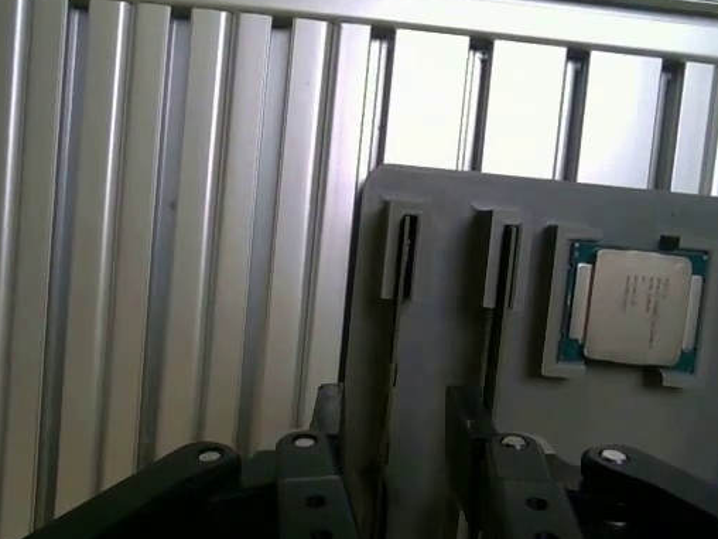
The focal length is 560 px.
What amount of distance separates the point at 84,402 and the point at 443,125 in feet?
0.603

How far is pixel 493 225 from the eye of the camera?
19.7cm

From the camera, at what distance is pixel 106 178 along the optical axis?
0.220 m

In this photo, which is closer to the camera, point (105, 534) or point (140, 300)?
point (105, 534)

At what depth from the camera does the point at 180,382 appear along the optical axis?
0.227 m

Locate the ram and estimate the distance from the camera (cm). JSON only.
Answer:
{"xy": [407, 253], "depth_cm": 19.9}

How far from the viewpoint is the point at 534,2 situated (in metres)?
0.223

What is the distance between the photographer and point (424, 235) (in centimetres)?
19.7

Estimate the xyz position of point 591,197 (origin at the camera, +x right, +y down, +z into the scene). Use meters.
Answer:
(0.092, -0.029, 0.219)

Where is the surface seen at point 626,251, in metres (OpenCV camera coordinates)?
(0.099, -0.007, 0.206)

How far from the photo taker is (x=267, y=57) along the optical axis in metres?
0.220

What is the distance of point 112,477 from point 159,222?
10.6 cm

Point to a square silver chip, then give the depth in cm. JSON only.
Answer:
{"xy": [638, 309], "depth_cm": 20.7}

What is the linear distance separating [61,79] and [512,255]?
18.7 cm

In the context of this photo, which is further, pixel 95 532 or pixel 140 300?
pixel 140 300

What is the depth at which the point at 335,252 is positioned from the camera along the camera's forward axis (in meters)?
0.224

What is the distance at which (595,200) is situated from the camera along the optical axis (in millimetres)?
219

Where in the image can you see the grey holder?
[445, 377]

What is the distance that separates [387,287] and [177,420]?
10.5cm

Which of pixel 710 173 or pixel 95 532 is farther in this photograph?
pixel 710 173
